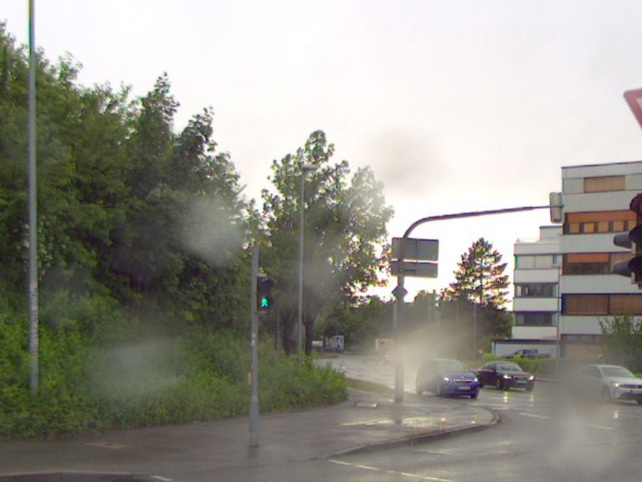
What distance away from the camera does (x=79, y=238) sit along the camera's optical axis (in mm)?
21784

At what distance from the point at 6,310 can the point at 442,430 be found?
354 inches

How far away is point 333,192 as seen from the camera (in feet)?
155

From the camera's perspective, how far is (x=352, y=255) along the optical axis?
4812cm

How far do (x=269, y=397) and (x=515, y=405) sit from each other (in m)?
8.12

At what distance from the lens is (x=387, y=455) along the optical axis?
1352cm

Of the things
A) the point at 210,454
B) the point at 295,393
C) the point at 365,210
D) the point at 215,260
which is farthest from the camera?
the point at 365,210

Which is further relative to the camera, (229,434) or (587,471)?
(229,434)

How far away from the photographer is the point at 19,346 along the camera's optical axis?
16731 mm

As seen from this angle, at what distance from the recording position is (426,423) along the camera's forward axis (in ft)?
57.6

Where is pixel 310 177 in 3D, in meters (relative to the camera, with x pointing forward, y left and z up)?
(50.77, 0.54, 3.31)

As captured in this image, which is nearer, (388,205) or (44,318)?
(44,318)

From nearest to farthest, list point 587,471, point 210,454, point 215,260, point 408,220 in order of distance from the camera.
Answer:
point 587,471 → point 210,454 → point 215,260 → point 408,220

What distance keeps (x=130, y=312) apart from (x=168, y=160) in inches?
154

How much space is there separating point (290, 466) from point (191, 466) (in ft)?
4.34

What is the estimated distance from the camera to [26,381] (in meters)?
15.0

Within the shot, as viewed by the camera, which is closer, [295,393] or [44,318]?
[44,318]

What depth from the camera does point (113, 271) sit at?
22.9 m

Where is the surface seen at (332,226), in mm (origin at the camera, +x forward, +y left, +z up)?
(47916, -630, 685)

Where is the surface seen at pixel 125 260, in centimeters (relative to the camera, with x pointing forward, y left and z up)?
(2333, 507, -49)

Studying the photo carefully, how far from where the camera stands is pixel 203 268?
26.5 meters

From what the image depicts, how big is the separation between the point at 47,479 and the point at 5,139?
32.5 ft

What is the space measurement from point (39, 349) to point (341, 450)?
575 centimetres
